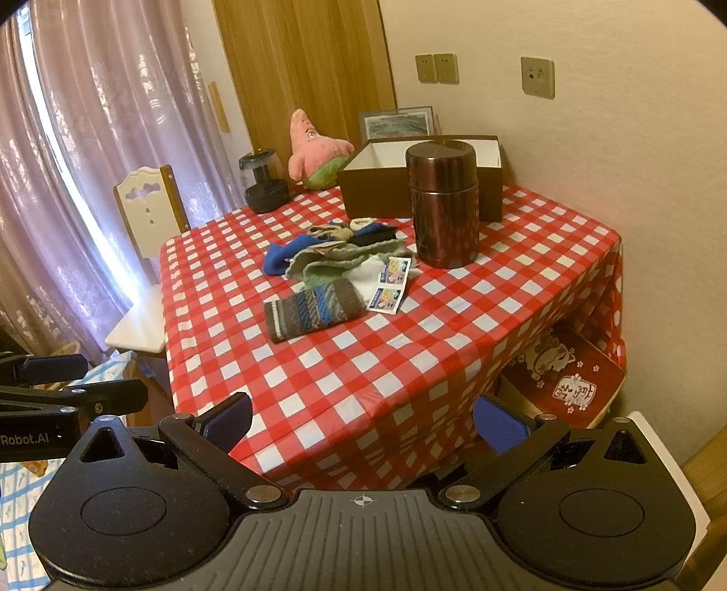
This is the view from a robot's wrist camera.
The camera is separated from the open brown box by 0.677 m.
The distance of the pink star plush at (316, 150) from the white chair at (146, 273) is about 1.128 m.
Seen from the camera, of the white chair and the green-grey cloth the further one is the white chair.
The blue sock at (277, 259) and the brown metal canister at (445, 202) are 0.319 m apart.
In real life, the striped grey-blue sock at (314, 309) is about 0.146 m long.
